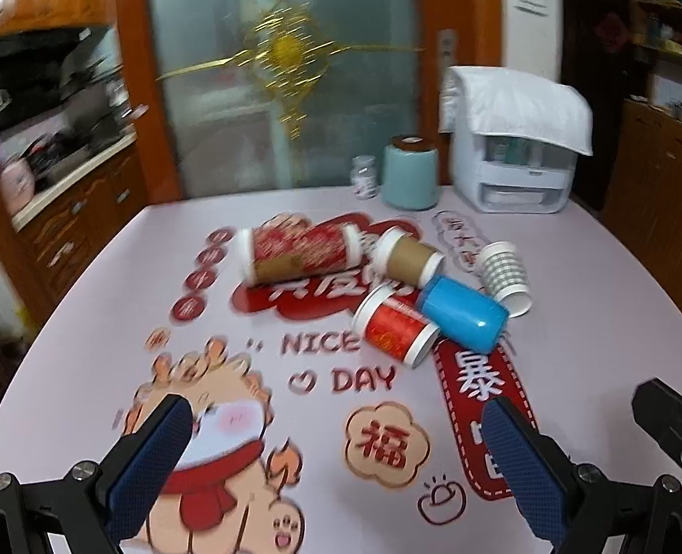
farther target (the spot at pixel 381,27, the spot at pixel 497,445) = the spot at pixel 381,27
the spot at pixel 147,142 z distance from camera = 694 millimeters
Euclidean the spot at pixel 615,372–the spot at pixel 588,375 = 52 millimeters
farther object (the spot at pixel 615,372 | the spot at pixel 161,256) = the spot at pixel 161,256
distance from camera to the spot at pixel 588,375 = 334 millimeters
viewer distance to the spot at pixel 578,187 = 2596 millimeters
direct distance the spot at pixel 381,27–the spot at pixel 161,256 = 670 millimeters
